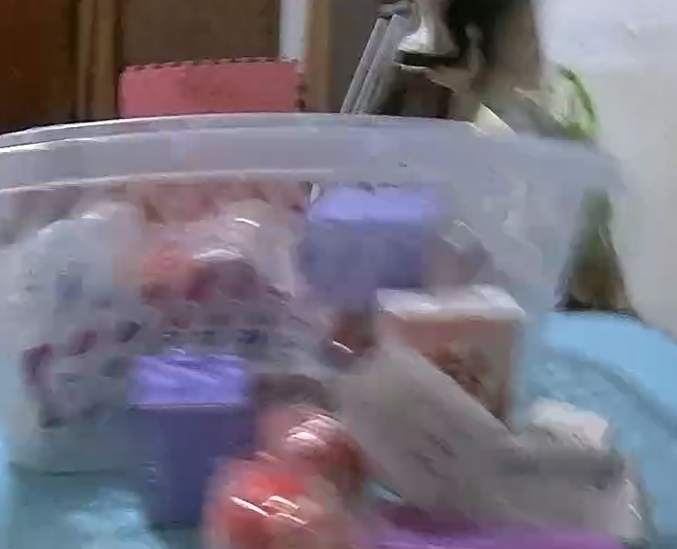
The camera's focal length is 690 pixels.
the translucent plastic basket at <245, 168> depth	22.0 centimeters
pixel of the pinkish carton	<457, 343>
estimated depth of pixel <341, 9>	279.5 centimeters
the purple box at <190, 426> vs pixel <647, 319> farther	pixel <647, 319>
